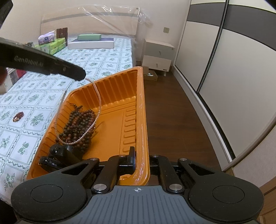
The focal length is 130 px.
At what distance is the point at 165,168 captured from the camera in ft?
0.255

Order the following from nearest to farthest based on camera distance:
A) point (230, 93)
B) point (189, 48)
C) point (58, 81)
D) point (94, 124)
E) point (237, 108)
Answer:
point (94, 124)
point (58, 81)
point (237, 108)
point (230, 93)
point (189, 48)

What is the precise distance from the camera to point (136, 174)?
0.091 m

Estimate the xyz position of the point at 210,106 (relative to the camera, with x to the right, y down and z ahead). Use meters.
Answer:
(0.713, -0.121, 1.120)

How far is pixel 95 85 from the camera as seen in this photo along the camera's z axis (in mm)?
303

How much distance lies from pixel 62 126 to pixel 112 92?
148 mm

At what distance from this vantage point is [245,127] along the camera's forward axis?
688 mm

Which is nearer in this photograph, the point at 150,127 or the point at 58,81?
the point at 58,81

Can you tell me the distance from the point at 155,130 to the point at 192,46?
4.012 ft

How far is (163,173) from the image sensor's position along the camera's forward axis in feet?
0.230

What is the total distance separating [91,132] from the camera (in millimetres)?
251

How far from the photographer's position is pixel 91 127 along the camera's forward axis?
10.16 inches

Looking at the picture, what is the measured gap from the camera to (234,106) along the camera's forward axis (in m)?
0.811

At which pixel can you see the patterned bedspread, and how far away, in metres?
(34, 96), 0.353 metres

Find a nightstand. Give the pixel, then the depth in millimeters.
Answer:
(157, 57), 1594 millimeters

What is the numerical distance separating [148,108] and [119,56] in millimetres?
632

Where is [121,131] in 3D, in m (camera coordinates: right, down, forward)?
(-0.030, 0.024, 0.240)

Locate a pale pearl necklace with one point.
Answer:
(96, 105)

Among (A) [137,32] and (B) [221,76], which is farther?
(A) [137,32]

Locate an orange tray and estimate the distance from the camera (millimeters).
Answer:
(121, 131), 242 millimeters

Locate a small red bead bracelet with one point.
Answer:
[18,115]

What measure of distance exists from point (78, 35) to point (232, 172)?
5.334 feet
